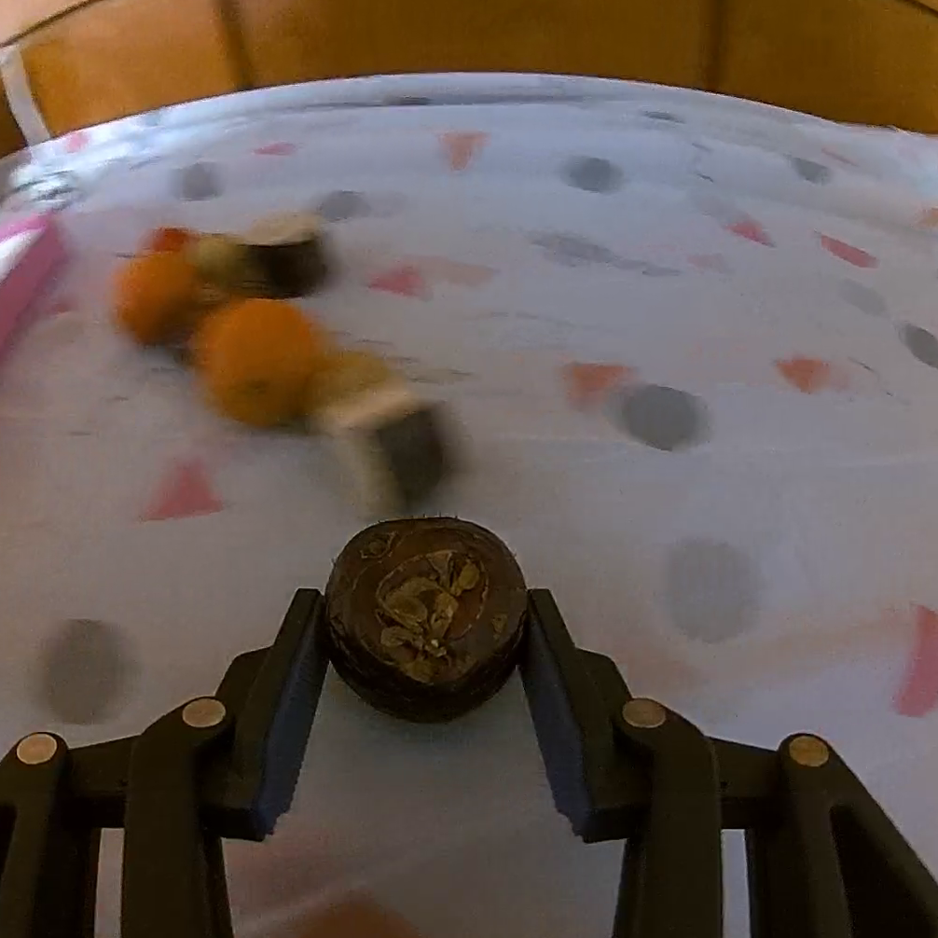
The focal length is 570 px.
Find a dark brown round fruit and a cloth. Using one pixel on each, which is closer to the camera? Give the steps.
Dark brown round fruit: pixel (425, 600), depth ~ 10.4 cm
Cloth: pixel (767, 378), depth ~ 17.9 cm
Comparison: 10.4 < 17.9
Closer: dark brown round fruit
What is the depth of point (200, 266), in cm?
23.4
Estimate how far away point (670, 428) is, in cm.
16.8
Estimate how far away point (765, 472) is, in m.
0.153
